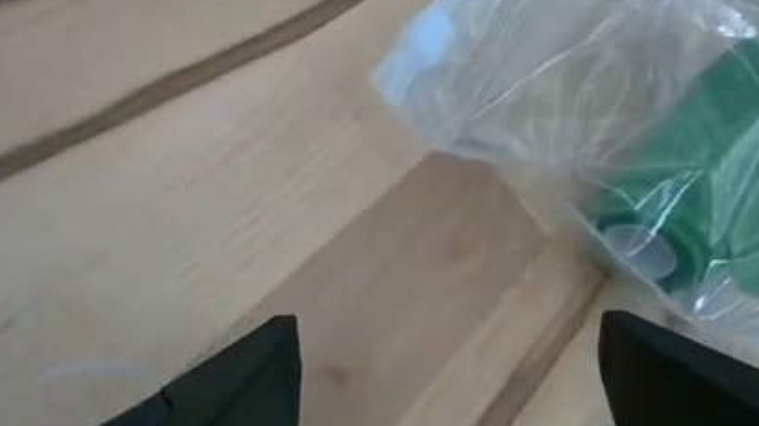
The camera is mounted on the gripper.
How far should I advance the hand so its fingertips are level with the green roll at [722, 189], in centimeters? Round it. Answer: 6 cm
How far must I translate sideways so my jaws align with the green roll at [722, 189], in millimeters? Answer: right by 79 mm
